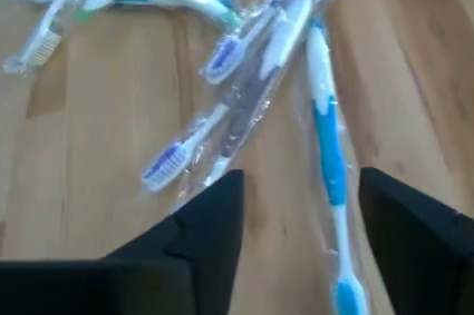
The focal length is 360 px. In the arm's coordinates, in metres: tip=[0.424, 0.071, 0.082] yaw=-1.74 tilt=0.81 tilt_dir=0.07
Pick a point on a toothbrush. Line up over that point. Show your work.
Toothbrush: at (347, 293)
Going straight down, the gripper lands at: (335, 220)
Gap right in the image ≈ 0.004 m
Gap up in the image ≈ -0.034 m
Image right, in the arm's axes = (cos(yaw), sin(yaw)) = (cos(-1.74), sin(-1.74)) = (-0.168, -0.986)
Image up, in the arm's axes = (-sin(yaw), cos(yaw)) = (0.986, -0.168)
Move = gap right × image right + gap up × image up = 0.004 × (-0.168, -0.986) + (-0.034) × (0.986, -0.168) = (-0.034, 0.002) m
Goal = tip + move = (0.424, 0.071) + (-0.034, 0.002) = (0.390, 0.073) m
Length of the move = √((-0.034)² + 0.002²) = 0.034 m
Lined up before the move (within 0.02 m)? 0.034 ≥ 0.02, so no
